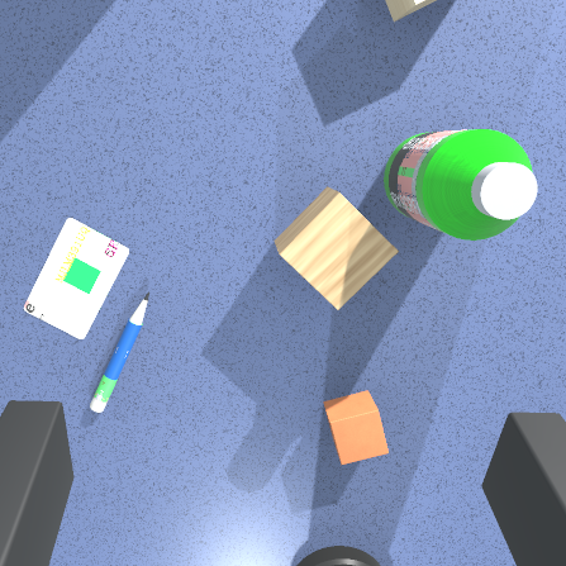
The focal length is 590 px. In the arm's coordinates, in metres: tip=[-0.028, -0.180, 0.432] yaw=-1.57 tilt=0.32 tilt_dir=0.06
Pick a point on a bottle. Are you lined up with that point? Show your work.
Bottle: at (461, 181)
Where the gripper would land: (249, 218)
Gap right in the picture ≈ 0.116 m
Gap up in the picture ≈ 0.039 m
Picture right, in the arm's axes = (cos(yaw), sin(yaw)) = (cos(-1.57), sin(-1.57)) = (0.001, -1.000)
Picture up, in the arm's axes = (-sin(yaw), cos(yaw)) = (1.000, 0.001)
Move = gap right × picture right + gap up × picture up = 0.116 × (0.001, -1.000) + 0.039 × (1.000, 0.001) = (0.039, -0.116) m
New position = tip + move = (-0.028, -0.180) + (0.039, -0.116) = (0.011, -0.296) m
Distance to move = √(0.039² + (-0.116)²) = 0.122 m
Lined up (within 0.02 m)? 0.122 ≥ 0.02, so no
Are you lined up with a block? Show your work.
Block: at (334, 247)
Where the gripper would land: (249, 218)
Gap right in the picture ≈ 0.057 m
Gap up in the picture ≈ -0.011 m
Picture right, in the arm's axes = (cos(yaw), sin(yaw)) = (cos(-1.57), sin(-1.57)) = (0.001, -1.000)
Picture up, in the arm's axes = (-sin(yaw), cos(yaw)) = (1.000, 0.001)
Move = gap right × picture right + gap up × picture up = 0.057 × (0.001, -1.000) + (-0.011) × (1.000, 0.001) = (-0.011, -0.057) m
New position = tip + move = (-0.028, -0.180) + (-0.011, -0.057) = (-0.039, -0.237) m
Distance to move = √((-0.011)² + (-0.057)²) = 0.058 m
Lined up (within 0.02 m)? 0.058 ≥ 0.02, so no
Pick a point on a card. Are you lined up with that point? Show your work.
Card: at (76, 279)
Where the gripper would land: (249, 218)
Gap right in the picture ≈ -0.135 m
Gap up in the picture ≈ -0.053 m
Picture right, in the arm's axes = (cos(yaw), sin(yaw)) = (cos(-1.57), sin(-1.57)) = (0.001, -1.000)
Picture up, in the arm's axes = (-sin(yaw), cos(yaw)) = (1.000, 0.001)
Move = gap right × picture right + gap up × picture up = -0.135 × (0.001, -1.000) + (-0.053) × (1.000, 0.001) = (-0.053, 0.135) m
New position = tip + move = (-0.028, -0.180) + (-0.053, 0.135) = (-0.081, -0.045) m
Distance to move = √((-0.053)² + 0.135²) = 0.145 m
Lined up (within 0.02 m)? 0.145 ≥ 0.02, so no
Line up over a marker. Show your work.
Marker: at (119, 357)
Where the gripper would land: (249, 218)
Gap right in the picture ≈ -0.100 m
Gap up in the picture ≈ -0.113 m
Picture right, in the arm's axes = (cos(yaw), sin(yaw)) = (cos(-1.57), sin(-1.57)) = (0.001, -1.000)
Picture up, in the arm's axes = (-sin(yaw), cos(yaw)) = (1.000, 0.001)
Move = gap right × picture right + gap up × picture up = -0.100 × (0.001, -1.000) + (-0.113) × (1.000, 0.001) = (-0.113, 0.100) m
New position = tip + move = (-0.028, -0.180) + (-0.113, 0.100) = (-0.141, -0.080) m
Distance to move = √((-0.113)² + 0.100²) = 0.151 m
Lined up before moving (within 0.02 m)? 0.151 ≥ 0.02, so no
